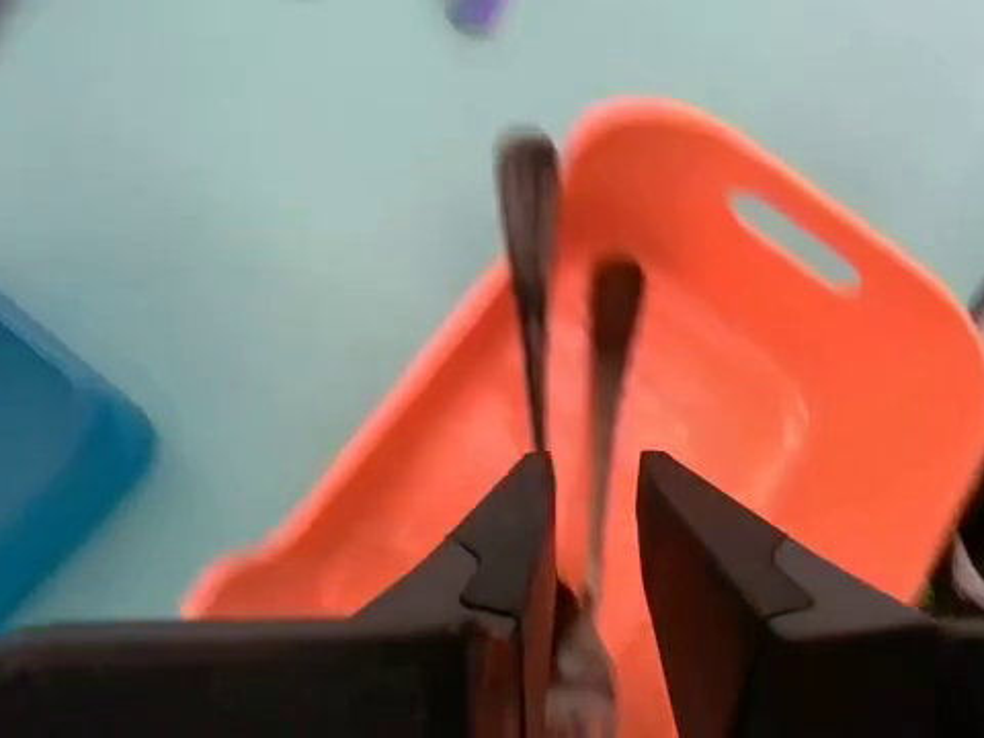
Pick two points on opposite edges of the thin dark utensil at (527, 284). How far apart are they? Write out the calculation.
Actual size ≈ 8.8 cm
Edges: (527, 132), (527, 398)
Apparent size = 398 - 132 = 266 px
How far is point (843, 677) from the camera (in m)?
0.052
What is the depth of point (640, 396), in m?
0.259
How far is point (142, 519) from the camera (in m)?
0.231
